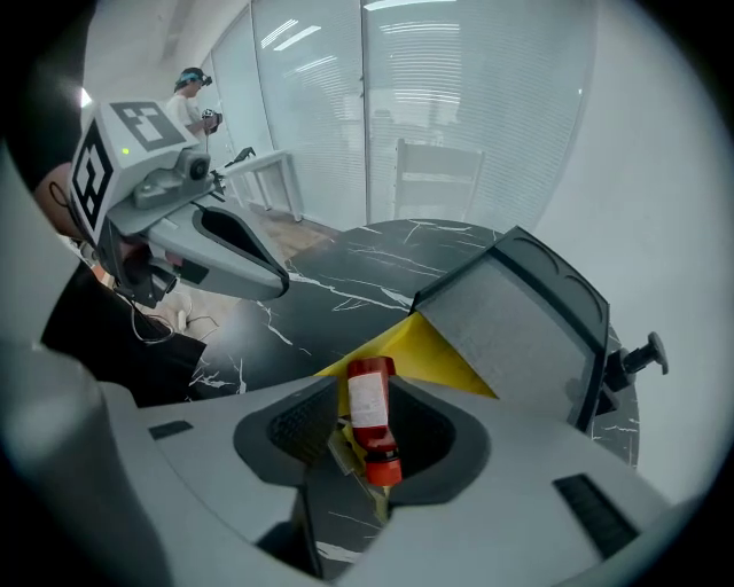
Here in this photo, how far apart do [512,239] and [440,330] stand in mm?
197

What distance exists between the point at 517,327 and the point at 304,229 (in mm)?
1770

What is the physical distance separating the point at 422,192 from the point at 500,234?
0.364m

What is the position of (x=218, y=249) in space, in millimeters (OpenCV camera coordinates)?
(-103, -29, 96)

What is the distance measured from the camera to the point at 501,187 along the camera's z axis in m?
0.679

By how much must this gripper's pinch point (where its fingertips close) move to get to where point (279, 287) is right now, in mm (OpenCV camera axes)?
(-61, -56, 19)

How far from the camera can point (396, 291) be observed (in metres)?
0.252

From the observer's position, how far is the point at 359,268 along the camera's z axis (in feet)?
0.928

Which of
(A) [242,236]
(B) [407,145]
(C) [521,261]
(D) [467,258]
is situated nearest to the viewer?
(A) [242,236]

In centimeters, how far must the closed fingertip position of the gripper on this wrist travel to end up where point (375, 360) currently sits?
3.9

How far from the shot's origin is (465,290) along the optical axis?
170mm

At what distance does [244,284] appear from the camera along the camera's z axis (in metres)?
0.109

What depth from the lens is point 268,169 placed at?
1.404 meters

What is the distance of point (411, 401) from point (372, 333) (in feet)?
0.442

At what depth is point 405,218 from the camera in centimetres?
67.6

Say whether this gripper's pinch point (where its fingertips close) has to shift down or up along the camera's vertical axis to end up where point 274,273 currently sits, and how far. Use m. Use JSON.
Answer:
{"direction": "up", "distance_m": 0.067}

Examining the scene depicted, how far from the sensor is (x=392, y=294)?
250 millimetres

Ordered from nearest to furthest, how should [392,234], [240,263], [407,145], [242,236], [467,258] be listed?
[240,263] < [242,236] < [467,258] < [392,234] < [407,145]

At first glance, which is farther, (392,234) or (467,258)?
(392,234)

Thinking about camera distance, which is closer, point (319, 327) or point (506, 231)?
point (319, 327)

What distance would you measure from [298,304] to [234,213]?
0.487ft

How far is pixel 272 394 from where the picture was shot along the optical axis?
6.5 centimetres

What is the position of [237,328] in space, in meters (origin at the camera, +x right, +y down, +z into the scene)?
(-0.189, 0.055, 0.217)

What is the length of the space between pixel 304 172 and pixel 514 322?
1.760 m

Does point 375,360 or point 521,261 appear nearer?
point 375,360

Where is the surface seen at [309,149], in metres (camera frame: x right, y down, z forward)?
(-0.468, -1.146, 1.126)

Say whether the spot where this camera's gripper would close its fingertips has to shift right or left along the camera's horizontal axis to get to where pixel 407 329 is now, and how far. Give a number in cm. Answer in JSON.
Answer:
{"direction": "right", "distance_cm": 4.9}
